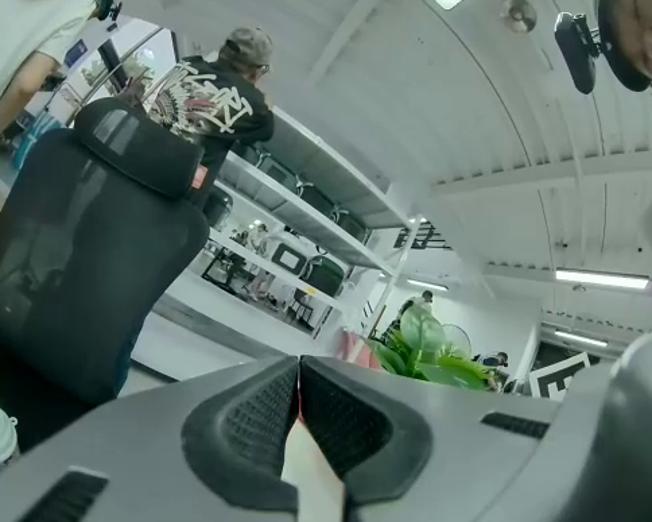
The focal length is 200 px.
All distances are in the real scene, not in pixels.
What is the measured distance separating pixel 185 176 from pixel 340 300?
136.7cm

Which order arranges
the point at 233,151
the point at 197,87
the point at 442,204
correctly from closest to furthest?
the point at 197,87 < the point at 233,151 < the point at 442,204

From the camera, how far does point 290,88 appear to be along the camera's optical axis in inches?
74.25

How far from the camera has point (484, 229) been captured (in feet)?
9.102

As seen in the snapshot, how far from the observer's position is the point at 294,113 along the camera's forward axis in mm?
2214

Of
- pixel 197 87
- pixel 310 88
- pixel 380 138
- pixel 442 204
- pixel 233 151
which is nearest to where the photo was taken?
pixel 197 87

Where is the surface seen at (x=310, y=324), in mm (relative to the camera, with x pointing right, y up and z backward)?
(-330, -1426, -4476)

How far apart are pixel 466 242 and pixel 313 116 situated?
3036 mm

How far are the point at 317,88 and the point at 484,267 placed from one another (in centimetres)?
405.3

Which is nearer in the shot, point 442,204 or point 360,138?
point 360,138

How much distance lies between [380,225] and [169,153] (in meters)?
1.884

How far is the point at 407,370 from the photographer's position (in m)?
0.238

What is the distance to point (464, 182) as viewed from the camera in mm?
2154

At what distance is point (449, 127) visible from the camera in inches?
66.36

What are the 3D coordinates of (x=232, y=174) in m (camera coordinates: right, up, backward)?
(-0.640, 0.606, -1.259)

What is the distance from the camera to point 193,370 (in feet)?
3.643

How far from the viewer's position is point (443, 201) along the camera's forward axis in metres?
2.720

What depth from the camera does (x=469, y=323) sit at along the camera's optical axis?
4168mm

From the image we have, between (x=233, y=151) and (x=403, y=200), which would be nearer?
(x=233, y=151)

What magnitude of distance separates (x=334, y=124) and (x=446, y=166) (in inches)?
56.21

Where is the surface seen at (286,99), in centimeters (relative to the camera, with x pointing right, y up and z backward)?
(-42.9, 196.6, -204.9)

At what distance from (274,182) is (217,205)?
0.388m

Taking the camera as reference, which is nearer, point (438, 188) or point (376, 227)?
point (376, 227)
